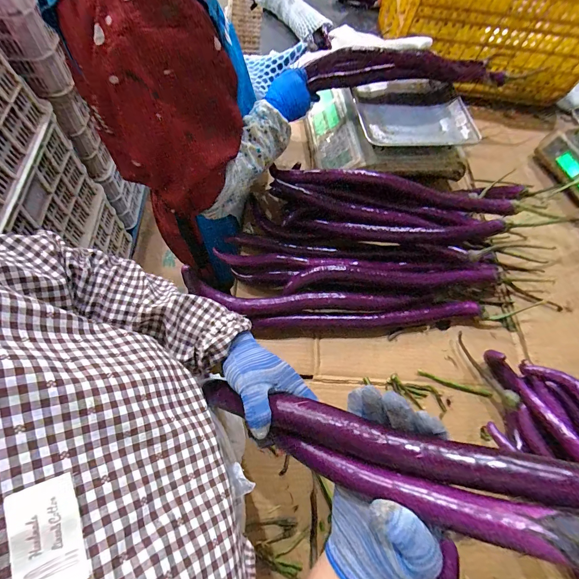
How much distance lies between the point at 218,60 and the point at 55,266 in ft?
1.058

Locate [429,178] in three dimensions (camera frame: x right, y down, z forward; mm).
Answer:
(310, -246, 724)

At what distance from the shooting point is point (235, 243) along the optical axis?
2.061 feet

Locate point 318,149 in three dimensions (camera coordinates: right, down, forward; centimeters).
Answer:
(6.3, -32.5, 73.4)

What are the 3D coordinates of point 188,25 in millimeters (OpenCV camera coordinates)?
(-115, -294, 344)

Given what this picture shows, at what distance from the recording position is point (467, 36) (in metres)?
0.825

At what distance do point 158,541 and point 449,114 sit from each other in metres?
0.855

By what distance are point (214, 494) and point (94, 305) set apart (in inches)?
8.53

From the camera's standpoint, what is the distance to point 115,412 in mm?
193

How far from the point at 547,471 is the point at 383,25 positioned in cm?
122.1

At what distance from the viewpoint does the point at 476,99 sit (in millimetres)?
962

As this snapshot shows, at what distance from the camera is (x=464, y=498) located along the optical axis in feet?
0.712

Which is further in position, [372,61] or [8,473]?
[372,61]

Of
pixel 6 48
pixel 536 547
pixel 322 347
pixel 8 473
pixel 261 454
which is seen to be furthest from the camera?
pixel 6 48

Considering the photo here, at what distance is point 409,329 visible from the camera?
58.3cm

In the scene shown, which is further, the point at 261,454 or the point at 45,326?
the point at 261,454

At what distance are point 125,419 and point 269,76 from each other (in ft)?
2.213

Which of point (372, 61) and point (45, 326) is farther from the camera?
point (372, 61)

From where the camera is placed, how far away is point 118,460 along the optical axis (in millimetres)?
187

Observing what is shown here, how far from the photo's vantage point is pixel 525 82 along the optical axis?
911 mm

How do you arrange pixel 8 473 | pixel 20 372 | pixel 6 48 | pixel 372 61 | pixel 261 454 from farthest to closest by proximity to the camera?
pixel 6 48, pixel 372 61, pixel 261 454, pixel 20 372, pixel 8 473

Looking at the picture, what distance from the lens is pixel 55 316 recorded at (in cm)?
21.6

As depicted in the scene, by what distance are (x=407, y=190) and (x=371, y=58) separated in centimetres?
28.0
